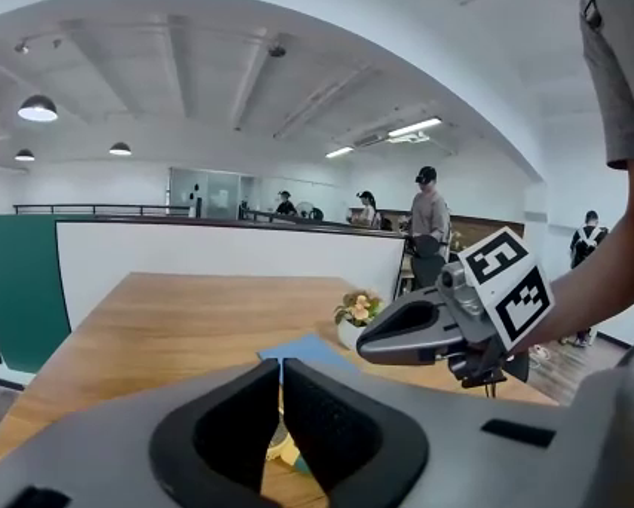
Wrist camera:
The z-distance from the camera to the spot at (207, 349) is 16.8 inches.
The spot at (204, 116) has a depth from the camera of 190.3 inches.
From where the picture was taken, the spot at (481, 196) is about 158.3 inches away.
